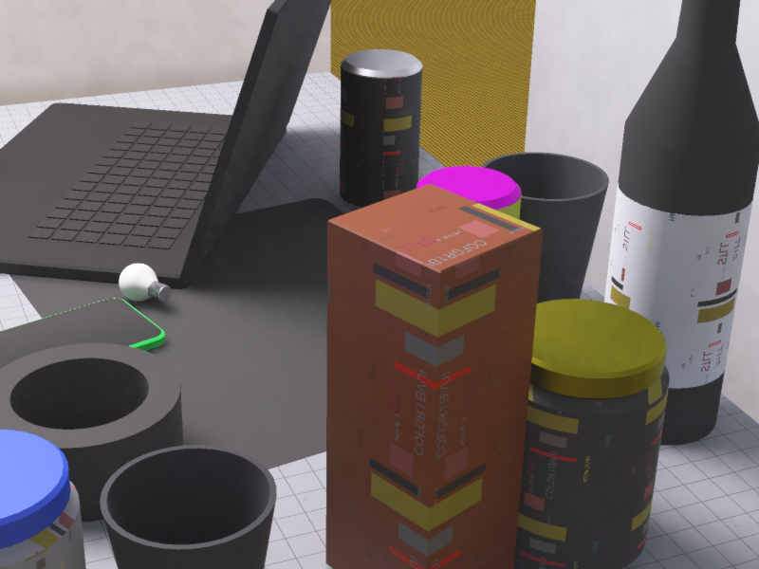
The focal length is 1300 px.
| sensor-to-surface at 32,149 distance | 115.5 cm |
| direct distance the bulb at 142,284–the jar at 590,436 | 40.1 cm |
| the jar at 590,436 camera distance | 62.1 cm |
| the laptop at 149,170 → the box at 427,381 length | 60.5 cm |
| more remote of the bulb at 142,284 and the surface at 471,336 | the bulb at 142,284 |
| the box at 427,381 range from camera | 56.8 cm |
